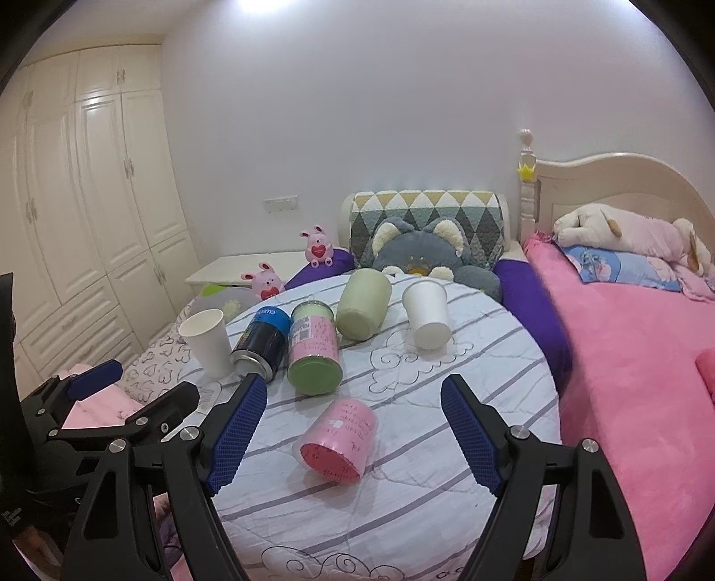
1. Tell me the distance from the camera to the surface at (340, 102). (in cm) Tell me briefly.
106.0 cm, roughly.
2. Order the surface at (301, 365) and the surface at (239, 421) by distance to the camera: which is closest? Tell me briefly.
The surface at (239, 421).
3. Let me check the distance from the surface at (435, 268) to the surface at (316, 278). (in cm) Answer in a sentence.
That's roughly 43.7 cm.
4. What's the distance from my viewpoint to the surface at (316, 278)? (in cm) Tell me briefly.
100.7 cm, roughly.
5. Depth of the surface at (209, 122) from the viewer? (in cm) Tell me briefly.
Estimated at 131.1 cm.
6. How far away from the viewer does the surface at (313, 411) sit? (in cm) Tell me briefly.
31.2 cm from the camera.
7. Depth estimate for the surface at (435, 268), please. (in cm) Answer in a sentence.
The camera is 96.6 cm from the surface at (435, 268).
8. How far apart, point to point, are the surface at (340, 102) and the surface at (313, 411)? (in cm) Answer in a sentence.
The distance is about 133.6 cm.
